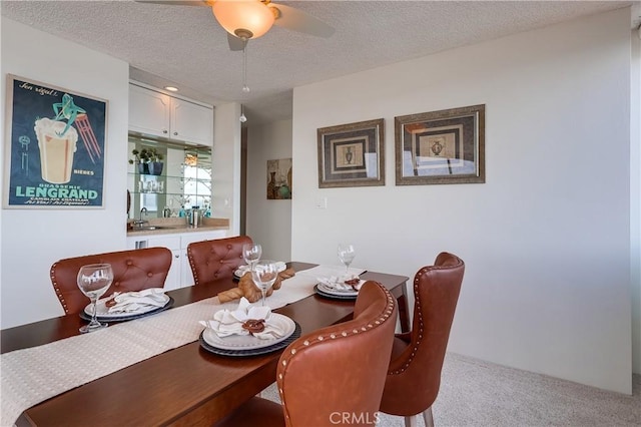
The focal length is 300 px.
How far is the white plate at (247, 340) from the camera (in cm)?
88.2
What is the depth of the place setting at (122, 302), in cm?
109.3
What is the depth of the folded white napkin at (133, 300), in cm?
116.0
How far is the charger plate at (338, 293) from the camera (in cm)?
137.4
